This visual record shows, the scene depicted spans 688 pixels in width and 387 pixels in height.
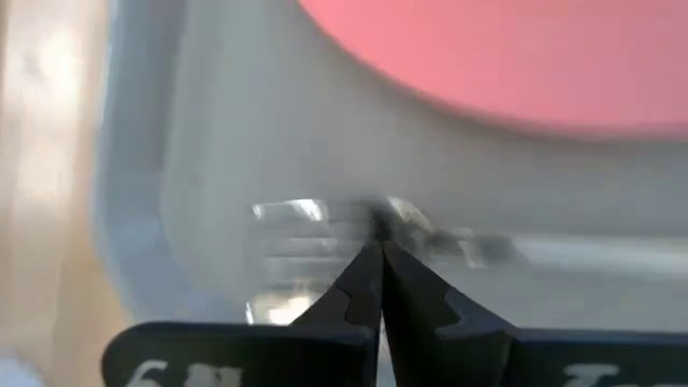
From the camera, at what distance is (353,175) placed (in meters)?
0.137

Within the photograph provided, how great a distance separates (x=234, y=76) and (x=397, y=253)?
109 millimetres

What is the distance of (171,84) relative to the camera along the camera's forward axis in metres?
0.162

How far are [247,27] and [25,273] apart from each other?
196 mm

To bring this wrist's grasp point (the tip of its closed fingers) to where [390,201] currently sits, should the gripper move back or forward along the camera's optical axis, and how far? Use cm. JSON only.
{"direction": "forward", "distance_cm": 2.3}

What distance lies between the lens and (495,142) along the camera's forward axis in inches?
4.73

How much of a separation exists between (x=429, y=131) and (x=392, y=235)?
41 millimetres

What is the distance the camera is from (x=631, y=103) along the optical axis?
9.7 centimetres

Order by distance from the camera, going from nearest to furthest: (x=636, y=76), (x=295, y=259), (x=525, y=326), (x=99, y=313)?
(x=636, y=76)
(x=525, y=326)
(x=295, y=259)
(x=99, y=313)

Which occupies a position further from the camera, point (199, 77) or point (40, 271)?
point (40, 271)

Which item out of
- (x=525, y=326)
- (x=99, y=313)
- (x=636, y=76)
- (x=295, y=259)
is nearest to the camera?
(x=636, y=76)

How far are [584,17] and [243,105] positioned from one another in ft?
0.416

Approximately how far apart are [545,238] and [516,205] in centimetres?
1.4

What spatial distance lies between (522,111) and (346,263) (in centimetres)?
8.2

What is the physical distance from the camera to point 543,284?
0.118m

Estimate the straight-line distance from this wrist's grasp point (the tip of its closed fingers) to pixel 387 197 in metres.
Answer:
0.031

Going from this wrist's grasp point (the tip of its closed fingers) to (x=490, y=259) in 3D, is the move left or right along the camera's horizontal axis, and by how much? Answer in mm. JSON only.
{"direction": "right", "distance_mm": 41}

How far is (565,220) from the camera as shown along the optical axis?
0.378ft

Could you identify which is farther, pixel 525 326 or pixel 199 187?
pixel 199 187

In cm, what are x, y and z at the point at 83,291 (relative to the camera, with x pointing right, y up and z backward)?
(-14.4, -5.2, -18.8)

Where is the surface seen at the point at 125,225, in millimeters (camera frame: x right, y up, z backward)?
(-107, -14, -167)

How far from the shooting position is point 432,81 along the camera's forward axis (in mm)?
112

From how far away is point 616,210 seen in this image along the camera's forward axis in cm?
11.1

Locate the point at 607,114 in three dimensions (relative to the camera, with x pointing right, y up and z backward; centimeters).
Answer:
(7.4, 2.3, -9.8)

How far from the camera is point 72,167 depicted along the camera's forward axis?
0.187 metres

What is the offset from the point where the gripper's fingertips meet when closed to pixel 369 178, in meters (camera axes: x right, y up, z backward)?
(-0.001, 0.026, -0.026)

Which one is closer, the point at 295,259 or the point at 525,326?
the point at 525,326
